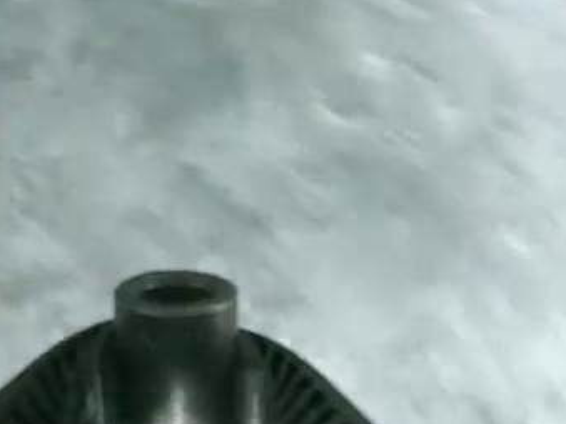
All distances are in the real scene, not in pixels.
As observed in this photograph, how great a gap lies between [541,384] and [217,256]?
94 millimetres

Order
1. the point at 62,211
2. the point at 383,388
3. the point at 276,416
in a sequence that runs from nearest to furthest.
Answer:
the point at 276,416
the point at 62,211
the point at 383,388

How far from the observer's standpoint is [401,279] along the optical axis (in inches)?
7.59

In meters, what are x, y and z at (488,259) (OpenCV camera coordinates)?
(0.052, 0.012, 0.197)

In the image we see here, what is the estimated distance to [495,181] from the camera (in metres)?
0.193

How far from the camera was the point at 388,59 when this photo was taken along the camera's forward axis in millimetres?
181

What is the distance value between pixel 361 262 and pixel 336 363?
27 millimetres

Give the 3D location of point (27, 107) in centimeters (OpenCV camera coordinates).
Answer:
(-5.9, -2.4, 16.8)

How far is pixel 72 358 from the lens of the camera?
0.367 feet

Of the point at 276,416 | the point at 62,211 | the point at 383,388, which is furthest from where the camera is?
the point at 383,388

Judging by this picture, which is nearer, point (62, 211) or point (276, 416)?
point (276, 416)

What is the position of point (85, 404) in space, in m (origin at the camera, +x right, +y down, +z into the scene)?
(-0.028, 0.028, 0.107)

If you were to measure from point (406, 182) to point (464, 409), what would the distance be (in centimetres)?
6.3

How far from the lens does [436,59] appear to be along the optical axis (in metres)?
0.183

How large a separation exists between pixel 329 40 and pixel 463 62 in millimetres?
33

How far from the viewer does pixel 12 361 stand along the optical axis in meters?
0.179

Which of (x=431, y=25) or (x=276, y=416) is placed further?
(x=431, y=25)

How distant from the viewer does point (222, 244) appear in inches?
7.18

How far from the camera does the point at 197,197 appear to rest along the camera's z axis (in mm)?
179

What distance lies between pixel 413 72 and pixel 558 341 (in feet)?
0.268

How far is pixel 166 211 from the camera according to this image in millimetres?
179

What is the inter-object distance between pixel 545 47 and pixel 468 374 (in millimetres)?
84

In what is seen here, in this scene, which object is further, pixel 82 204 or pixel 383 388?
pixel 383 388
